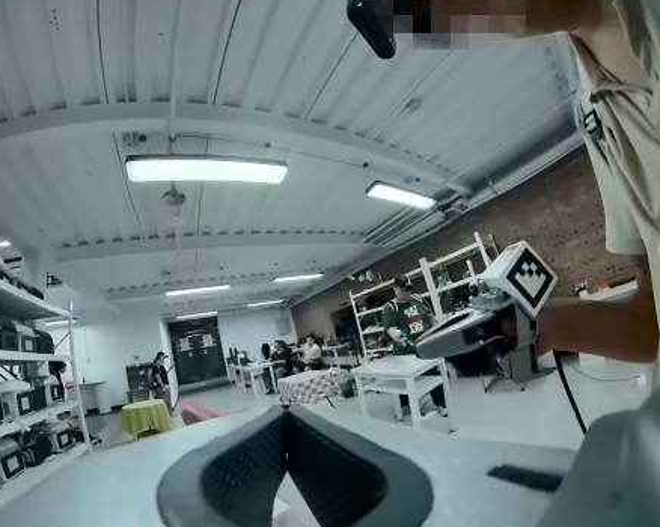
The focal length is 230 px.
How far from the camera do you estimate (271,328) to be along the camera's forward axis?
18.479 ft

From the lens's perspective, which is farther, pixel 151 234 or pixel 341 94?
pixel 151 234

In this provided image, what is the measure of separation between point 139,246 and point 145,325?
294.2 cm

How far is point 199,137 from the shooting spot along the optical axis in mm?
1553

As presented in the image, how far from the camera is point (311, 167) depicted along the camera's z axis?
7.933 ft

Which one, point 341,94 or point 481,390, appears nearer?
point 341,94

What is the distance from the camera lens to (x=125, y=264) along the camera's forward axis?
9.005 ft

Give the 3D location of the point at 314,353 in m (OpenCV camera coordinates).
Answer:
(-0.316, 2.043, 4.949)

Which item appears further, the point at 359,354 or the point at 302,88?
the point at 359,354

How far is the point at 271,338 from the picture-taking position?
5552 millimetres

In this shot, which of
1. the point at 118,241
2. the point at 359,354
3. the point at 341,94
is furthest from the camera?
the point at 359,354

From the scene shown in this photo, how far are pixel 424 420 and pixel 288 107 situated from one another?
3.36 m

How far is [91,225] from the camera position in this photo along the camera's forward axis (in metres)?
1.75

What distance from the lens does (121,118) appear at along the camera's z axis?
93.4 centimetres

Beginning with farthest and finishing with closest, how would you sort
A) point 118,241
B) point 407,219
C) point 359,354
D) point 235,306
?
point 359,354
point 235,306
point 407,219
point 118,241

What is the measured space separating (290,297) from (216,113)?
15.538 ft

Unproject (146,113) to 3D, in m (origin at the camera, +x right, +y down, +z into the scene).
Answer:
(-1.079, -1.005, 1.038)

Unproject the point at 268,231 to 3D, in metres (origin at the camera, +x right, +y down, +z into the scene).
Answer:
(-0.936, -0.522, 3.480)

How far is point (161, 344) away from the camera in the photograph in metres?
4.08

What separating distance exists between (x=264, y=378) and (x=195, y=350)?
1.87 m

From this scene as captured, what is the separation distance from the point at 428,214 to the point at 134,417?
5292 mm

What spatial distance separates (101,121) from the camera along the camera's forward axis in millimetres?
856

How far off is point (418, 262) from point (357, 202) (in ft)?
6.79
